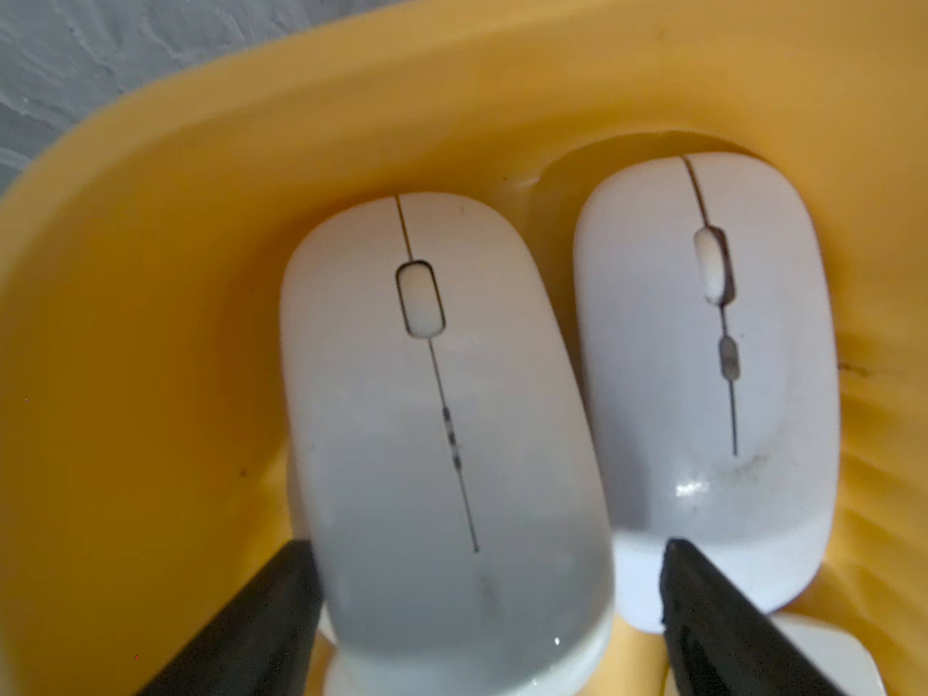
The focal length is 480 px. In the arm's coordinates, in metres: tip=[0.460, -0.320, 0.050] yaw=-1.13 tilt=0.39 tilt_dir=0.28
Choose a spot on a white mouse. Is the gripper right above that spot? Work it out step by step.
White mouse: at (455, 515)
Where the gripper would land: (493, 574)
Error right in the image ≈ -0.007 m
Error up in the image ≈ 0.016 m
Image right, in the arm's axes = (cos(yaw), sin(yaw)) = (cos(-1.13), sin(-1.13)) = (0.427, -0.904)
Image up, in the arm's axes = (-sin(yaw), cos(yaw)) = (0.904, 0.427)
Move = error right · image right + error up · image up = -0.007 · (0.427, -0.904) + 0.016 · (0.904, 0.427) = (0.011, 0.013) m
New position = tip + move = (0.460, -0.320) + (0.011, 0.013) = (0.471, -0.307) m
Length of the move = √(0.011² + 0.013²) = 0.017 m
Lined up (within 0.02 m)? 0.017 < 0.02, so yes
